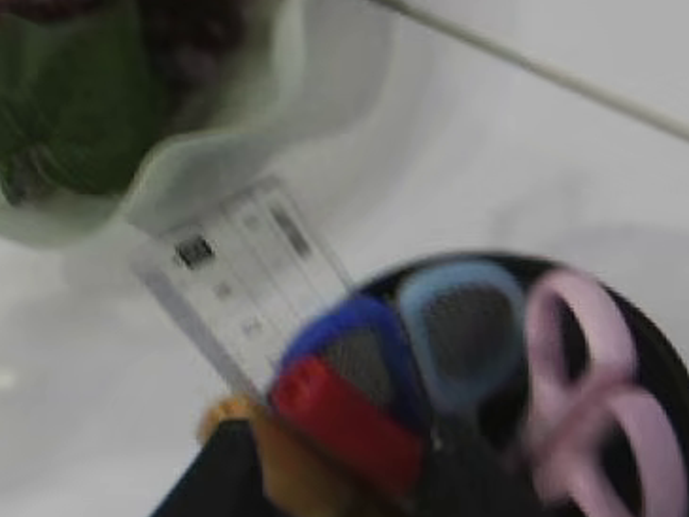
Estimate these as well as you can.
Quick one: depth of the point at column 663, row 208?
11.1 inches
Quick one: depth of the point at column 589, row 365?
6.2 inches
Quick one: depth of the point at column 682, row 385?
6.2 inches
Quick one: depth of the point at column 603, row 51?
12.4 inches
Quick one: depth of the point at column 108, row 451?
12.0 inches
